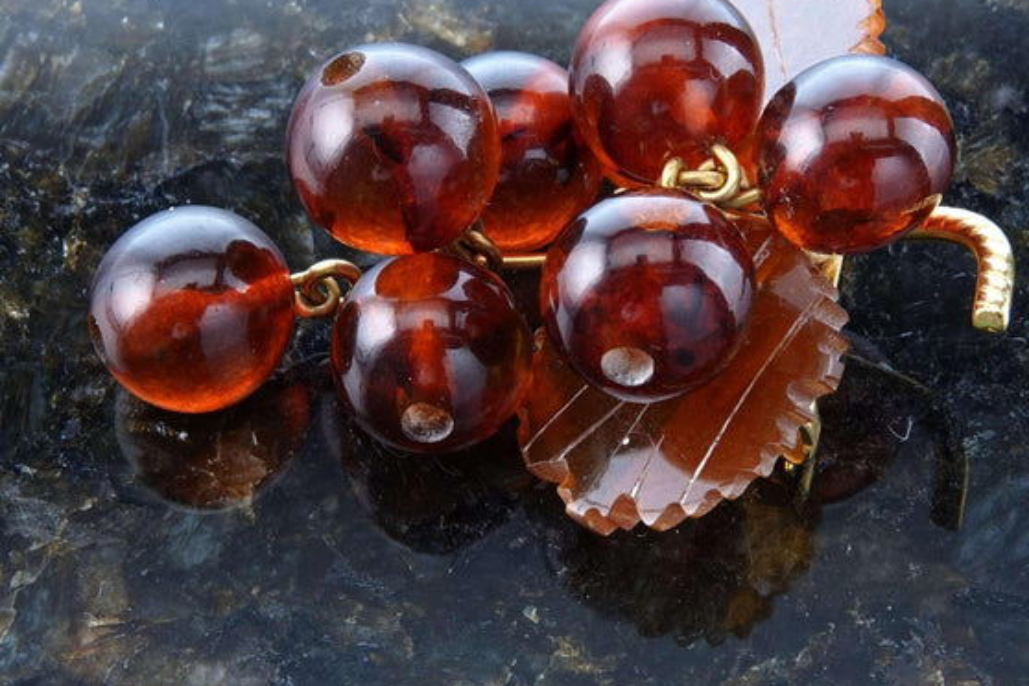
Q1. Tell me the distance between the camera and the amber bead at (393, 148).
[A] 7.5 cm
[B] 50.0 cm
[C] 26.5 cm
[D] 14.1 cm
A1. D

Q2. camera to the amber leaf at (697, 423) distance pls
[A] 28.9 cm
[B] 14.5 cm
[C] 57.7 cm
[D] 7.2 cm
A2. B

Q3. Is the gold wire at (321, 286) out past 27 cm from the camera?
[A] No
[B] Yes
A3. A

Q4. Tell me how far it is between the amber leaf at (697, 423) and the amber bead at (393, 148).
[A] 4.8 cm
[B] 2.3 cm
[C] 21.7 cm
[D] 10.3 cm
A4. B

Q5. What's the distance to the point at (788, 576) from the camera position?
[A] 7.3 cm
[B] 29.1 cm
[C] 14.5 cm
[D] 3.6 cm
A5. C

Q6. I want to know how far the point at (82, 640) is from the camera.
[A] 22.9 cm
[B] 36.8 cm
[C] 14.3 cm
[D] 59.2 cm
A6. C

